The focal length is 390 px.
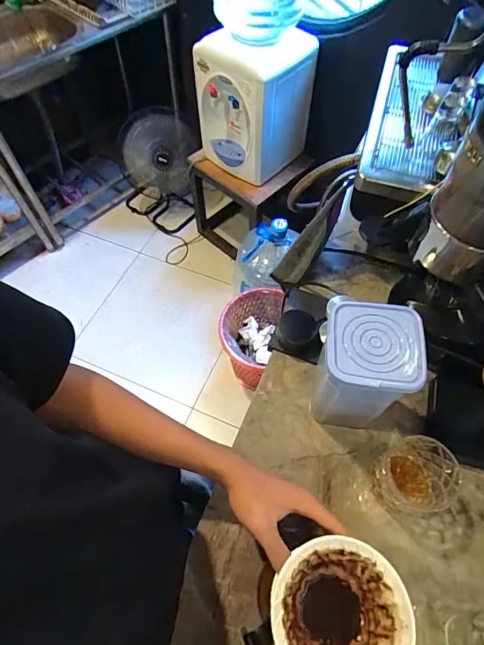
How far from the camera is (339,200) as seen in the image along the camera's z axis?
0.627 meters

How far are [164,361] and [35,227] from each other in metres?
0.849

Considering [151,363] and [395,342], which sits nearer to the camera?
[395,342]

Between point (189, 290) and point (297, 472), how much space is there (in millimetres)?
1383

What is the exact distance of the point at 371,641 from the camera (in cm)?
33.5

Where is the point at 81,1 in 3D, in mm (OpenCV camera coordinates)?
(-557, -1111, 1350)

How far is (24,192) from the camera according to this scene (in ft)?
5.296

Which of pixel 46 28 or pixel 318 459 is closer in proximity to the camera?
pixel 318 459

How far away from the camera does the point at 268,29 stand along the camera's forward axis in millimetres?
1098

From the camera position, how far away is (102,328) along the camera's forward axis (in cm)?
182.7

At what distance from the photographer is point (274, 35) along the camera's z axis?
3.728 feet

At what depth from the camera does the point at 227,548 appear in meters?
0.501

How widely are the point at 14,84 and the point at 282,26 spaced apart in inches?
37.19

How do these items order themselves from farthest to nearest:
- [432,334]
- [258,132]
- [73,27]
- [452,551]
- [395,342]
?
1. [73,27]
2. [258,132]
3. [432,334]
4. [452,551]
5. [395,342]

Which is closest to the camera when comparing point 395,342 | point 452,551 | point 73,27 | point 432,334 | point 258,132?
point 395,342

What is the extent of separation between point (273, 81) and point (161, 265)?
0.940m

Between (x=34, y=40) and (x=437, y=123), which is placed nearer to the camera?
(x=437, y=123)

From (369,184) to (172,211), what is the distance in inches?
61.63

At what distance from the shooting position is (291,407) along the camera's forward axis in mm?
589

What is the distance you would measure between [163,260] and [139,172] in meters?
0.411

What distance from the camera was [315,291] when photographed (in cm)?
69.7

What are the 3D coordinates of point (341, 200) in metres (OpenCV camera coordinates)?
(0.160, -0.195, 0.625)

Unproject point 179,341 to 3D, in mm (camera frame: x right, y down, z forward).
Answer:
(-289, 86, 1804)
